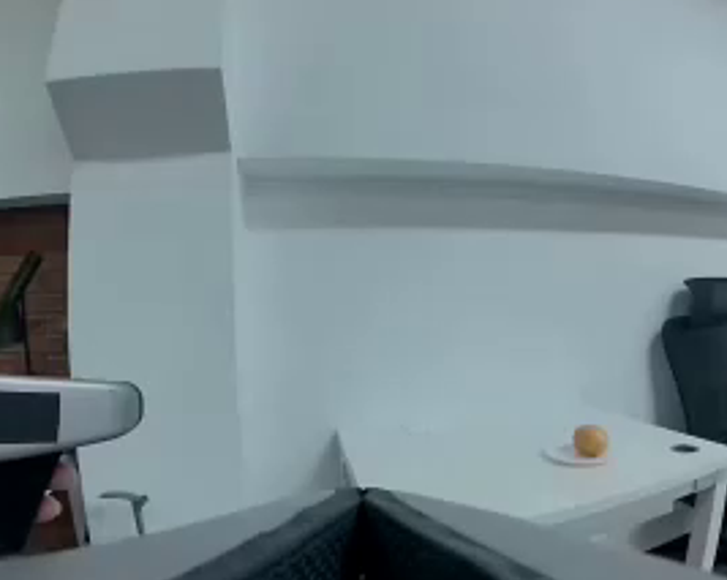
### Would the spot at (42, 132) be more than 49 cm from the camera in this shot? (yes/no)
yes

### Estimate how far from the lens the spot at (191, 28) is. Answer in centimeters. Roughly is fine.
75 cm.

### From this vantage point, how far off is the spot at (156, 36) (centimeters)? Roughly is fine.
The depth is 74 cm.

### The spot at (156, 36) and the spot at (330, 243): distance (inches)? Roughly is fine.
Estimated: 26 in.

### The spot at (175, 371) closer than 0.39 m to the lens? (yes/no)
no

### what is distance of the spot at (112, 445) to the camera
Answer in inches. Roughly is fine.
Roughly 33 in.

